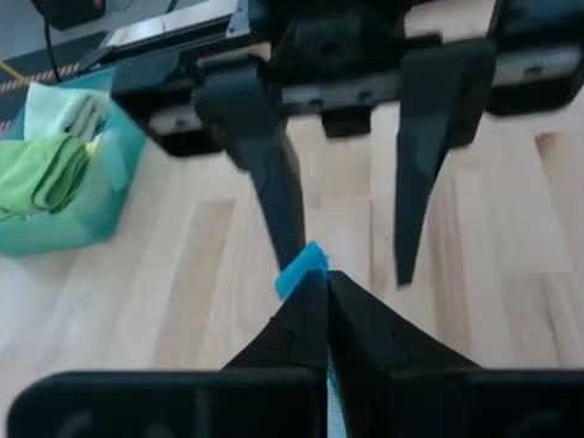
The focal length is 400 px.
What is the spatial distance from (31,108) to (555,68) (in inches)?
22.71

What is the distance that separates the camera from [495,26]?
13.3cm

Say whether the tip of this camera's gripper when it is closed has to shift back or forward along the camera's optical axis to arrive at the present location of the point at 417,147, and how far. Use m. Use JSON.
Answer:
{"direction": "forward", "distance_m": 0.021}

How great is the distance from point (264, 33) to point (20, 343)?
0.417 meters

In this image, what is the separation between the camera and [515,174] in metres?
0.326

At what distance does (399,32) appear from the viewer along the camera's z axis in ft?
0.474

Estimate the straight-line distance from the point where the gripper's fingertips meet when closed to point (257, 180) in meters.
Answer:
0.052

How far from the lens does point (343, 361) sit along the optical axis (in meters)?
0.084

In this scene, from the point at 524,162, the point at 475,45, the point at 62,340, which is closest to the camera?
the point at 475,45

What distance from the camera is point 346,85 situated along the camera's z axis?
15.6 centimetres

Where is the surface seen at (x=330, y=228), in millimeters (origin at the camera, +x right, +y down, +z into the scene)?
(35, 8, 356)

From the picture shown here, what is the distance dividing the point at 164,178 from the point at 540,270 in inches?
15.46

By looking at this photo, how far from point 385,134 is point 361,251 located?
13.5 cm

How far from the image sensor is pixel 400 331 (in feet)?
0.229

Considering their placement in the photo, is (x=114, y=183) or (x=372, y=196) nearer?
(x=372, y=196)

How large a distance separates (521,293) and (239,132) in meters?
0.236

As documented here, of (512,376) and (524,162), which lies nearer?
(512,376)

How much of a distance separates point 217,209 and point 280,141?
0.278 metres

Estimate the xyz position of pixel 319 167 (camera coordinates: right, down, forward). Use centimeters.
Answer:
(2.8, -5.3, 40.3)

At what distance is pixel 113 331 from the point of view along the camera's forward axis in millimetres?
369

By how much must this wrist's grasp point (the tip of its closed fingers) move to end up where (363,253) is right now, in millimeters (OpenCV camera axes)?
(50, 9, 222)

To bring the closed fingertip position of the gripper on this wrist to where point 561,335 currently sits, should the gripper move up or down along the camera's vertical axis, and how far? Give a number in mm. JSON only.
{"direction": "down", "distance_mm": 55}

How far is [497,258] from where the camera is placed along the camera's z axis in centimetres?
29.3

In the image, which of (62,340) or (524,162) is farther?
(62,340)

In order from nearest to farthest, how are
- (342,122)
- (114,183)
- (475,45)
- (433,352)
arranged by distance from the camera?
(433,352) → (475,45) → (342,122) → (114,183)

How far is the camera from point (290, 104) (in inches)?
6.39

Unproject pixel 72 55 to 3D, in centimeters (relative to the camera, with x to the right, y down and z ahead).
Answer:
(-163.7, -122.1, 291.5)
